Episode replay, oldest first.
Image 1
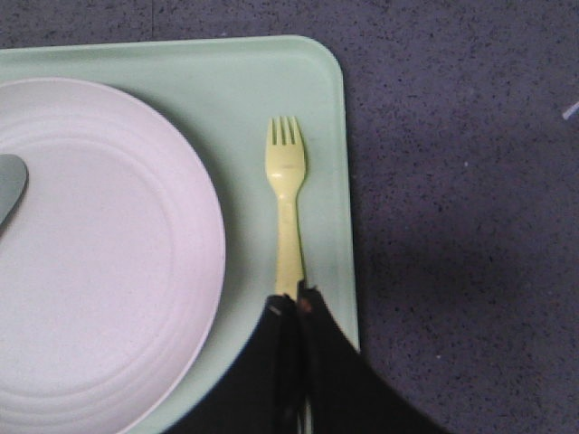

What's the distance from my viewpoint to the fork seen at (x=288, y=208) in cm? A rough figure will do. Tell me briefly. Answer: That's 29 cm.
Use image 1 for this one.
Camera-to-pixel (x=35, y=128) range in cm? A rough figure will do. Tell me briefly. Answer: Somewhere near 30 cm.
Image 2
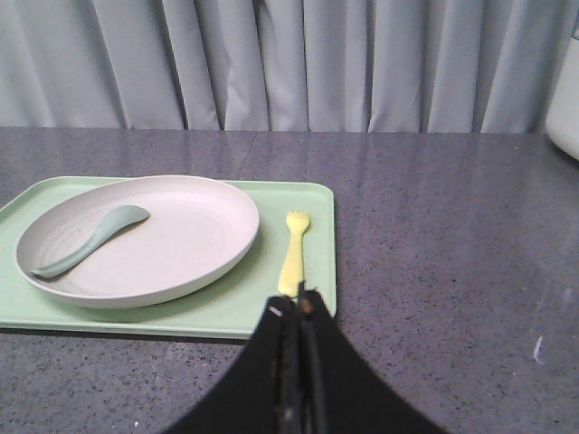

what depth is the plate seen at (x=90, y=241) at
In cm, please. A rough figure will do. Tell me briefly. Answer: 46 cm.
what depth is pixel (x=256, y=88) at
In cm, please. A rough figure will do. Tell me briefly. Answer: That's 76 cm.
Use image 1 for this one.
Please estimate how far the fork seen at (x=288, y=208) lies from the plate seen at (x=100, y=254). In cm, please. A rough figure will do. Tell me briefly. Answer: Best guess: 12 cm.
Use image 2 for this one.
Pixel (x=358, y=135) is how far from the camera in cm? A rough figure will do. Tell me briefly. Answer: The depth is 76 cm.
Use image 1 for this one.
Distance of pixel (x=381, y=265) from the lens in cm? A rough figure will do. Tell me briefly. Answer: Roughly 28 cm.
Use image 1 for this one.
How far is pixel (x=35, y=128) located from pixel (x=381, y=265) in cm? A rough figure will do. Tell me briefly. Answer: approx 25 cm
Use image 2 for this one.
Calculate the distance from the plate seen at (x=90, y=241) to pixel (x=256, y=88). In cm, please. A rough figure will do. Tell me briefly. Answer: Estimated: 41 cm.
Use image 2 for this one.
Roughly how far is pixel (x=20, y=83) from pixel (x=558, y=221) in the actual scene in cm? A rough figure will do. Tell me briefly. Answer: About 85 cm, straight-line.
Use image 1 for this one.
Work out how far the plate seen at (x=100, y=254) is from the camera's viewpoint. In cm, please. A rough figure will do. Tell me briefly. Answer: Maybe 29 cm.
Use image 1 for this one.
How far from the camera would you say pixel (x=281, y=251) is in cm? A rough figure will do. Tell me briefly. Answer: Looks like 28 cm.
